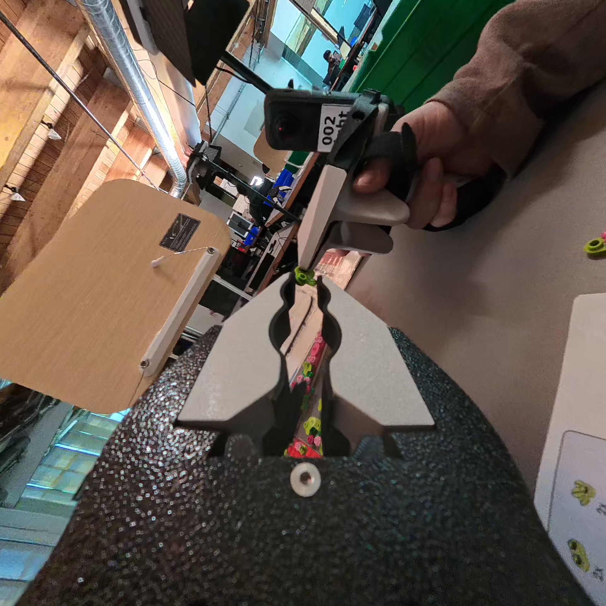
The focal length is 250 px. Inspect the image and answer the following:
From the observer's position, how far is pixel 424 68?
0.269 metres

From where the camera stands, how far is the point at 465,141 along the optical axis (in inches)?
6.98

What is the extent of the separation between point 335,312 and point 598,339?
107mm

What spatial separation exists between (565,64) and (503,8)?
50 millimetres

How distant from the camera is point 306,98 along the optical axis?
209 millimetres

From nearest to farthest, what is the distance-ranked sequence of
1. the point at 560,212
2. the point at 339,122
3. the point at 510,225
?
the point at 560,212, the point at 510,225, the point at 339,122

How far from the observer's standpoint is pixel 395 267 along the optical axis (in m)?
0.248

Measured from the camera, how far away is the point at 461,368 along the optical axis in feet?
0.479

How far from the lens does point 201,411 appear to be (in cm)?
6.6

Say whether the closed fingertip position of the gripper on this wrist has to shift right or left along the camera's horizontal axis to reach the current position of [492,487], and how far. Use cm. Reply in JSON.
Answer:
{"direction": "right", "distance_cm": 3.9}

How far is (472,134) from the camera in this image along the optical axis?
0.169m

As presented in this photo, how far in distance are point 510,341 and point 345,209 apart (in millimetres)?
114

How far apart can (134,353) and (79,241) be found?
0.201 m

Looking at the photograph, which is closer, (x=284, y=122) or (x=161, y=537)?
(x=161, y=537)

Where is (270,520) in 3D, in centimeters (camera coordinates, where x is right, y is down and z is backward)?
(-0.6, 3.8, -4.4)

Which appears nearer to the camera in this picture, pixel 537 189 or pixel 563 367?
pixel 563 367

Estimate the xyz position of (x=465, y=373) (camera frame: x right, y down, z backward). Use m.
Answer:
(0.091, 0.039, -0.143)

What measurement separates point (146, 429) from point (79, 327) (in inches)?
15.84

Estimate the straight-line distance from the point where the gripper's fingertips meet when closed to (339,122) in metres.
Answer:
0.161

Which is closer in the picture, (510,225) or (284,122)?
(510,225)

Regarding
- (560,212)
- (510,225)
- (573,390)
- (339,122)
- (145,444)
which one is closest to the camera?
(145,444)

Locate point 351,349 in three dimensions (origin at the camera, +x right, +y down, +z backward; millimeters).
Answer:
(16, 16, -85)

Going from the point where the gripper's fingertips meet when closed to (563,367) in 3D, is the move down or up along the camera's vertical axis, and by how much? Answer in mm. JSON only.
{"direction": "down", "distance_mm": 42}

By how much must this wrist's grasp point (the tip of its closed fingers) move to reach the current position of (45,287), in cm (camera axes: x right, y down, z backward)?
(-36.8, -0.8, -21.1)

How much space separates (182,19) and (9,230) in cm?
476.9

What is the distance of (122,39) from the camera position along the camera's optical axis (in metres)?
2.339

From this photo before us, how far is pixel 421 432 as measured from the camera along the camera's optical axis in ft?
0.203
